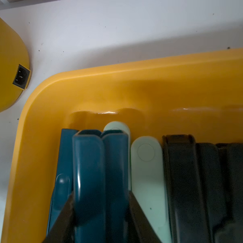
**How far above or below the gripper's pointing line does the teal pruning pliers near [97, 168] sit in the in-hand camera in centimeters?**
Up by 3.7 cm

